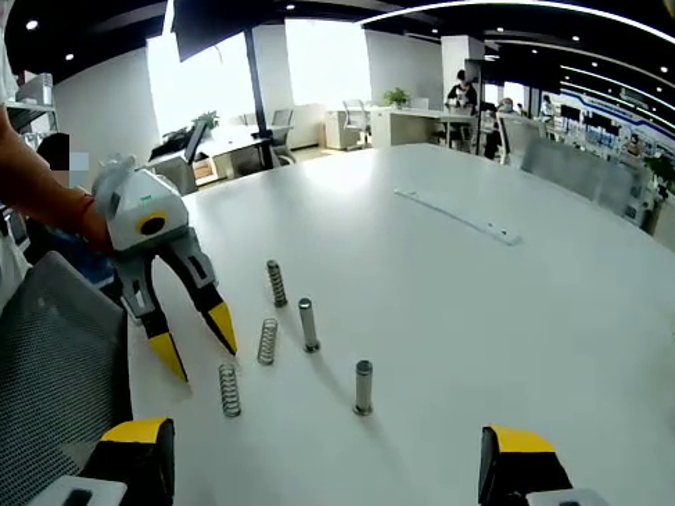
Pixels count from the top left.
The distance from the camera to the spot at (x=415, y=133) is 392.1 centimeters.
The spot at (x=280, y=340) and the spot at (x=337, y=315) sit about 6.9 centimeters from each other.
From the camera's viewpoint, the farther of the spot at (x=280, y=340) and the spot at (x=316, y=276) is the spot at (x=316, y=276).
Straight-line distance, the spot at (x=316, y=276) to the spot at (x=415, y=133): 412.1 centimeters.
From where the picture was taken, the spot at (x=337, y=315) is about 31.9 centimeters away.
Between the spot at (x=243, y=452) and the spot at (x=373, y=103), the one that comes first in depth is the spot at (x=243, y=452).
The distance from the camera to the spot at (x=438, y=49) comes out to 480.8 centimeters.
